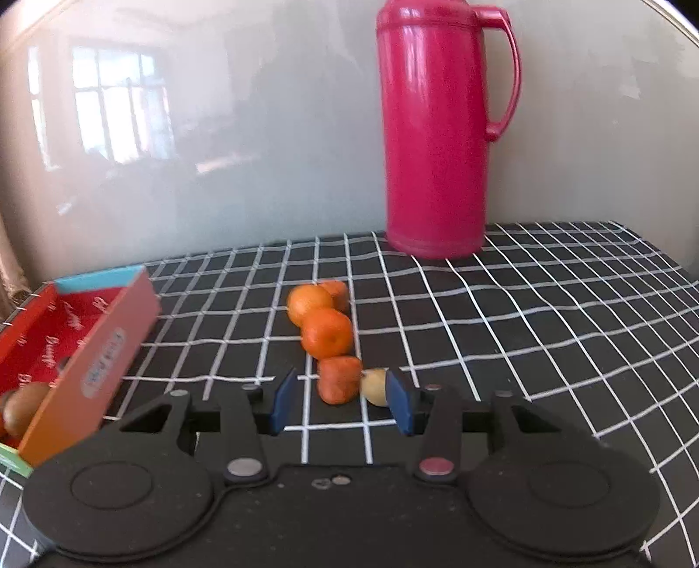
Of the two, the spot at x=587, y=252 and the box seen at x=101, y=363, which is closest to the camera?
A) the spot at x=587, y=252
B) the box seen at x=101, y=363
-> B
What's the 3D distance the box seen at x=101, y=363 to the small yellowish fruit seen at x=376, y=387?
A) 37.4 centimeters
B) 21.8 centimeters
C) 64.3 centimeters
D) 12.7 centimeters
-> B
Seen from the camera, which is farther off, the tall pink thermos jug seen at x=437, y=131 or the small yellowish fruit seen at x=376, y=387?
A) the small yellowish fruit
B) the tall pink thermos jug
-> B
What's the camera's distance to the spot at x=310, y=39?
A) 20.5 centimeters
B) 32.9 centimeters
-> B
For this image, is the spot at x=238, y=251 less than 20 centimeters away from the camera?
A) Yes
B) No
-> B
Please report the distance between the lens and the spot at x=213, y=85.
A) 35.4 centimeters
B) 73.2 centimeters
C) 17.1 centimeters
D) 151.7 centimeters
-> A
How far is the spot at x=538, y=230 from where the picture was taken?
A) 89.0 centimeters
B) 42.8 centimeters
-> B
